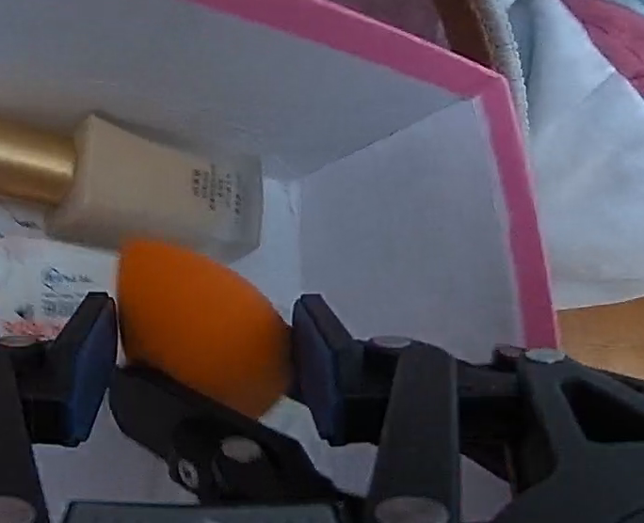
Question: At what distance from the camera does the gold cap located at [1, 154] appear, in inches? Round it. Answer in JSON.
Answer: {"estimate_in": 7}

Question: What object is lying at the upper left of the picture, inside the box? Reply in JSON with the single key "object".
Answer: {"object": "bottle"}

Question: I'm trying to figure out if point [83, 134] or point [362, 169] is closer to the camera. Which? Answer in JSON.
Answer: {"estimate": "point [83, 134]"}

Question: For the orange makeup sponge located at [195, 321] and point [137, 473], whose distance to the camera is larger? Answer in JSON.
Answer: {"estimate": "point [137, 473]"}

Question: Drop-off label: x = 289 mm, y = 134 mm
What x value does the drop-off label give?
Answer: The drop-off label gives an x value of 289 mm.

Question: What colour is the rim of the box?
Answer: Pink

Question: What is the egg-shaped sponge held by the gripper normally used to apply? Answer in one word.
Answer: Makeup

